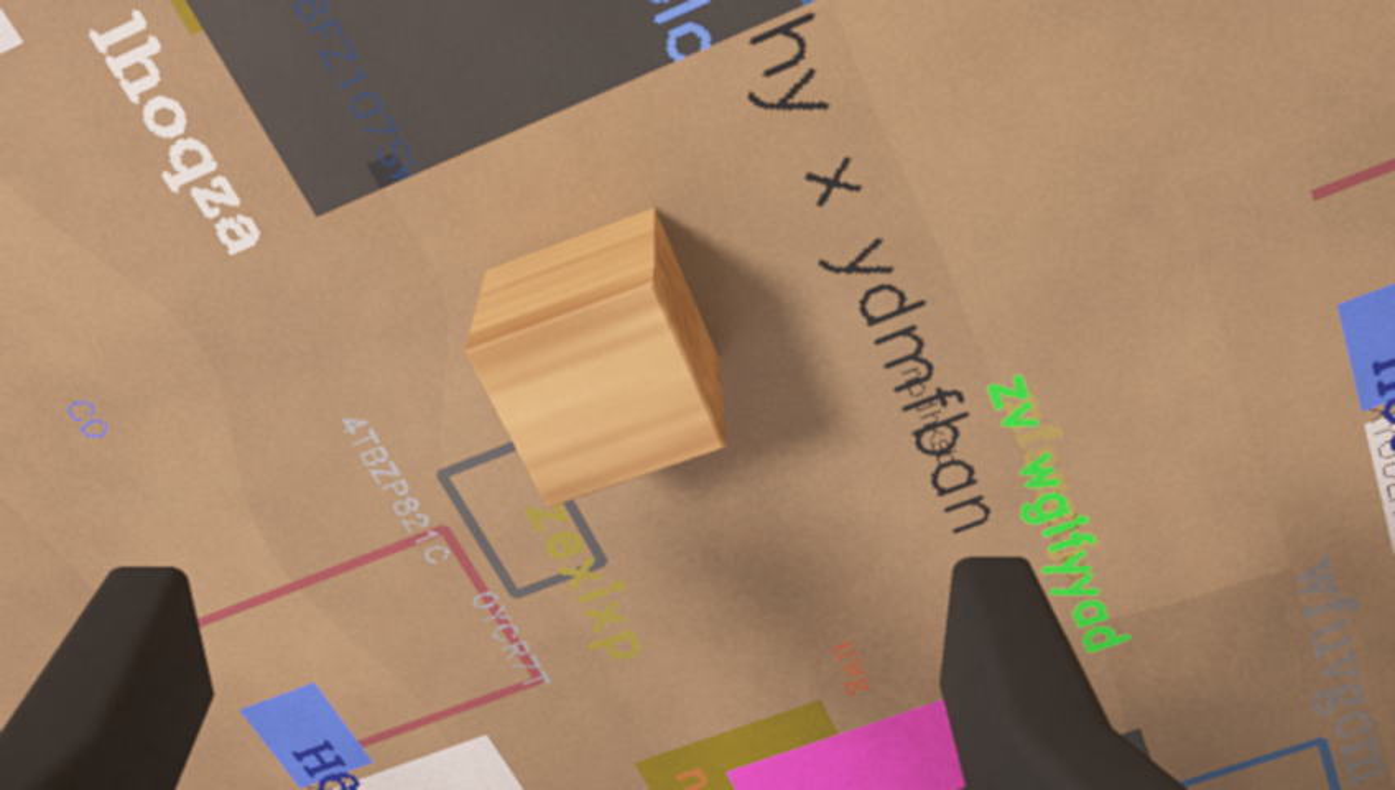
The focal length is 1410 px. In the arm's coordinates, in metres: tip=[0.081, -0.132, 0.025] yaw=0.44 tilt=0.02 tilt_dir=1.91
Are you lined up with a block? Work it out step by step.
Block: pixel (597, 359)
Where the gripper would land: (596, 385)
Offset right in the image: about 0.001 m
Offset up in the image: about 0.004 m
Image right, in the arm's axes = (cos(yaw), sin(yaw)) = (cos(0.44), sin(0.44)) = (0.905, 0.426)
Image up, in the arm's axes = (-sin(yaw), cos(yaw)) = (-0.426, 0.905)
Move = offset right * image right + offset up * image up = 0.001 * (0.905, 0.426) + 0.004 * (-0.426, 0.905) = (-0.001, 0.004) m
New position = tip + move = (0.081, -0.132) + (-0.001, 0.004) = (0.080, -0.128) m
Length of the move = sqrt((-0.001)^2 + 0.004^2) = 0.004 m
Lined up (within 0.02 m)? 0.004 < 0.02, so yes
